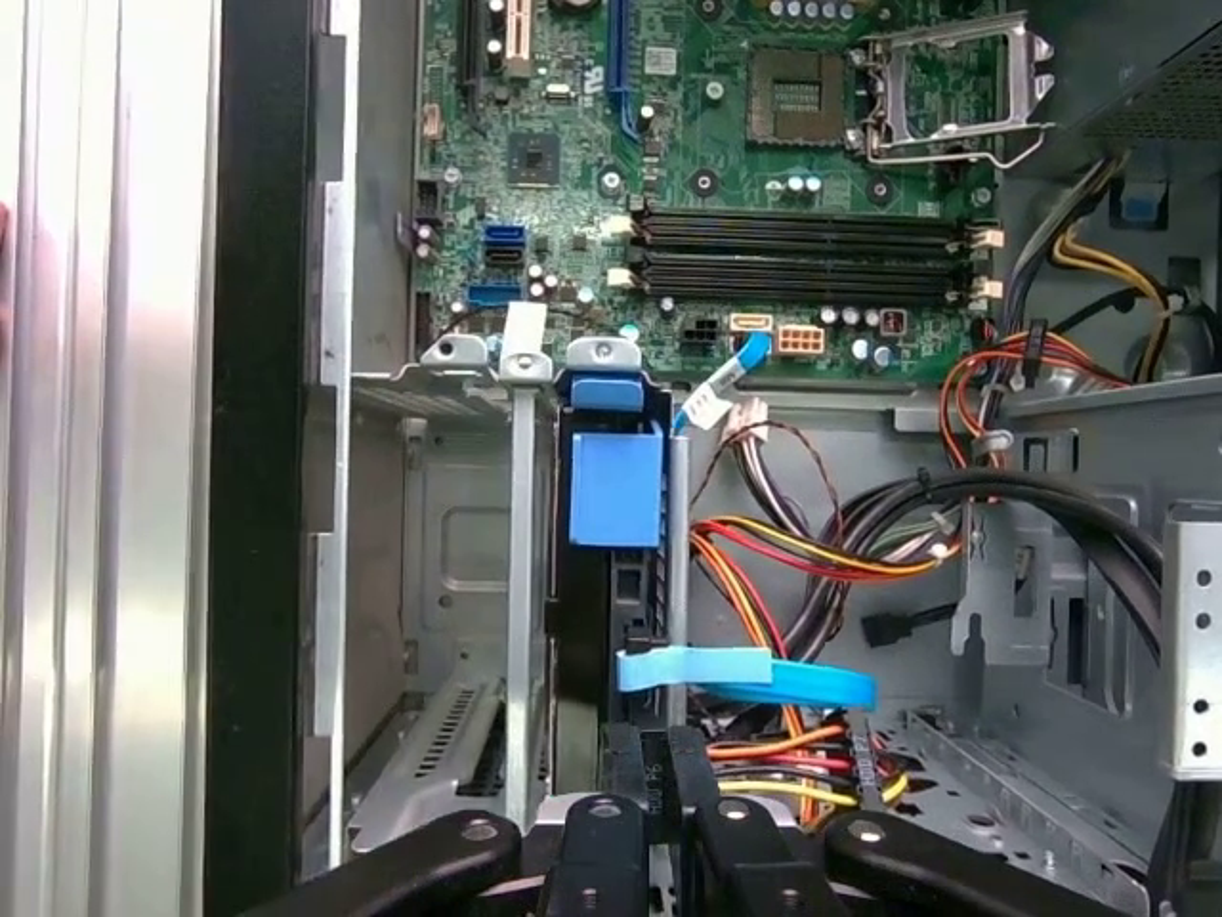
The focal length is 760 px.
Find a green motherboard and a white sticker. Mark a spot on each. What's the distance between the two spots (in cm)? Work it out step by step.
Green motherboard: pixel (646, 172), depth ≈ 31.5 cm
White sticker: pixel (659, 58), depth ≈ 31.5 cm
Offset in the image plane ≈ 4.9 cm
Depth offset = 31.5 - 31.5 = 0.0 cm
Straight-line distance = sqrt(offset in the image plane^2 + depth offset^2) = sqrt(4.9^2 + 0.0^2) = 4.9 cm
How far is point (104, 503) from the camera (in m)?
0.327
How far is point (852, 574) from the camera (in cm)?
25.9
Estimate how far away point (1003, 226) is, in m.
0.329
